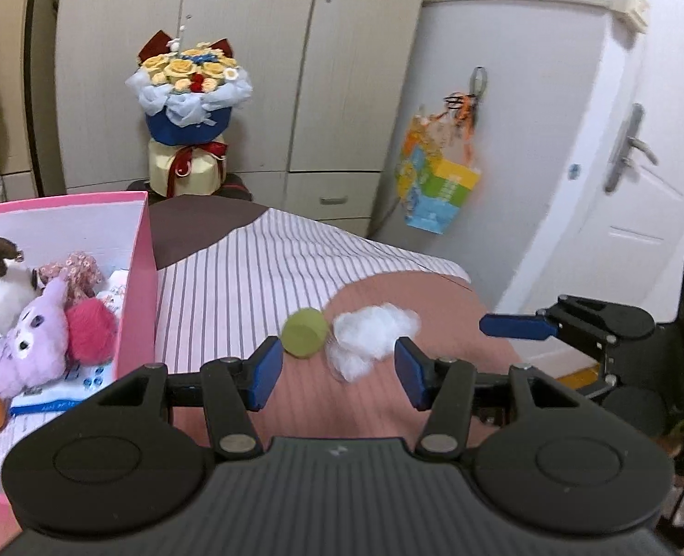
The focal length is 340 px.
**Which of the spot at pixel <235, 354> and the spot at pixel <188, 213> is the camera farther from?
A) the spot at pixel <188, 213>
B) the spot at pixel <235, 354>**
A) the spot at pixel <188, 213>

**Could you check if the spot at pixel <293, 41> is closer to the camera than 0.4 meters?
A) Yes
B) No**
B) No

**So how far away from us is the spot at pixel <411, 263> in this picture?
A) 1.271 meters
B) 0.787 meters
C) 0.487 meters**
C) 0.487 meters

**Please identify which of the spot at pixel <233, 167> and the spot at pixel <466, 349> is nearest the camera.
A) the spot at pixel <466, 349>
B) the spot at pixel <233, 167>**
A) the spot at pixel <466, 349>

**From the camera, how far is the spot at pixel <378, 128>?
A) 0.578 meters
B) 1.045 meters**
B) 1.045 meters

